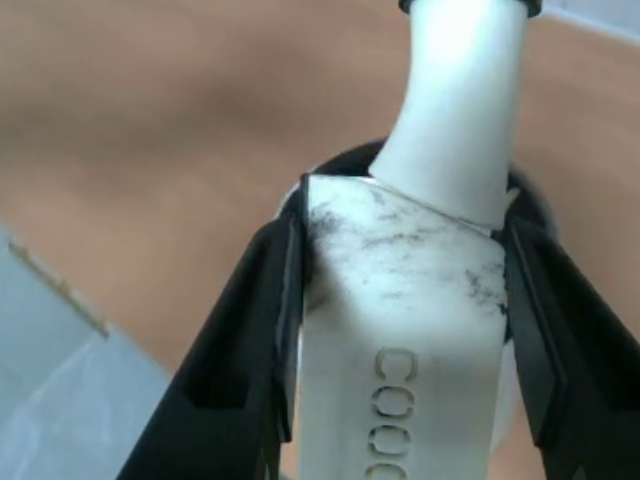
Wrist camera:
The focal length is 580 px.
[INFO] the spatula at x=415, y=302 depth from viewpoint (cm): 12.3
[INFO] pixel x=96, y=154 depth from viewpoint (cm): 67.7
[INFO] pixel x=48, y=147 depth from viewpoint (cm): 69.8
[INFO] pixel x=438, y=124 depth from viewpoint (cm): 11.7
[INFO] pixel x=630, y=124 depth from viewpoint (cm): 59.8
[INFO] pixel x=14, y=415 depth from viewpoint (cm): 138.6
